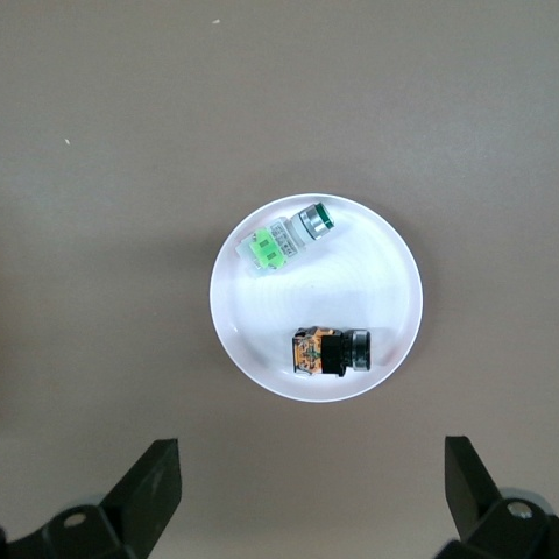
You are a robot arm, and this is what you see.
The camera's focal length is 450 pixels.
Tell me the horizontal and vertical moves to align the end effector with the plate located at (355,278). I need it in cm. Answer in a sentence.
Move the gripper 2.6 cm to the right and 3.4 cm up.
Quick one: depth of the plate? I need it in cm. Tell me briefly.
It's about 40.1 cm away.
